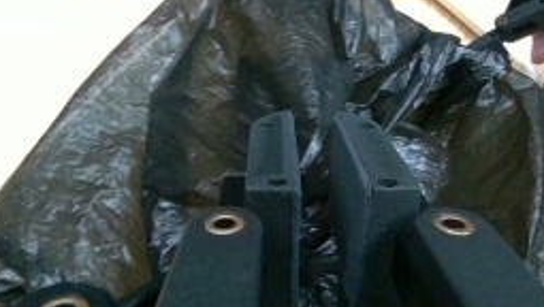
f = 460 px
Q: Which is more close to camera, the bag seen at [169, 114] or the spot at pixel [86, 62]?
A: bag seen at [169, 114]
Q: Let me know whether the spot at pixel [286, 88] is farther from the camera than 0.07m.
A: yes
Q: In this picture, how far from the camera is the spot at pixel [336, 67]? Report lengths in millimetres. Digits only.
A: 169
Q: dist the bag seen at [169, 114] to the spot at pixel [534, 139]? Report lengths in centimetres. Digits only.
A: 12.4
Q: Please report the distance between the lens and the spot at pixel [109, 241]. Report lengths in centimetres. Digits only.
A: 13.4
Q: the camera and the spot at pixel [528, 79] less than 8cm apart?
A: no
